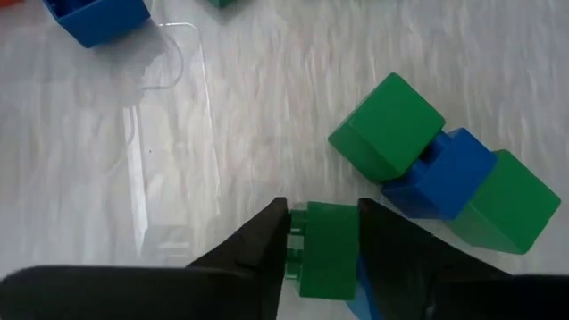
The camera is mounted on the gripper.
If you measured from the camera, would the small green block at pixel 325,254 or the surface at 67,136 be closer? The small green block at pixel 325,254.
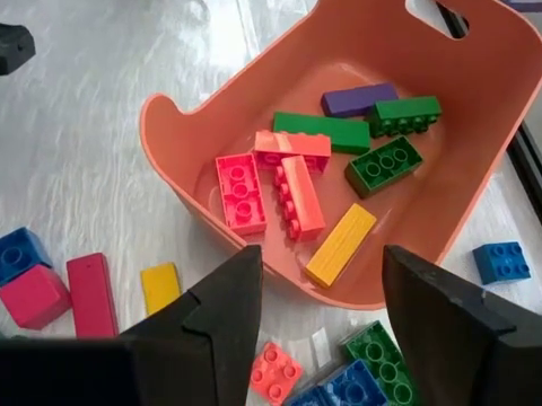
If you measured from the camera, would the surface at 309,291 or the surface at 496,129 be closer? The surface at 309,291.
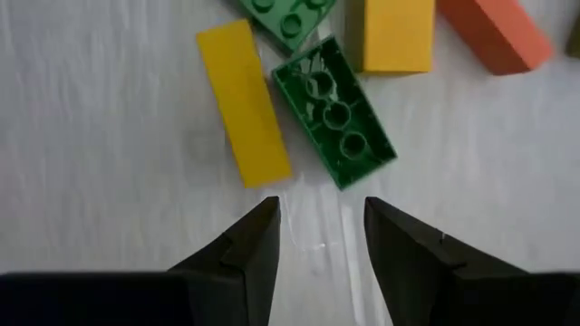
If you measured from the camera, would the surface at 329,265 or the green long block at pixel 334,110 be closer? The green long block at pixel 334,110.
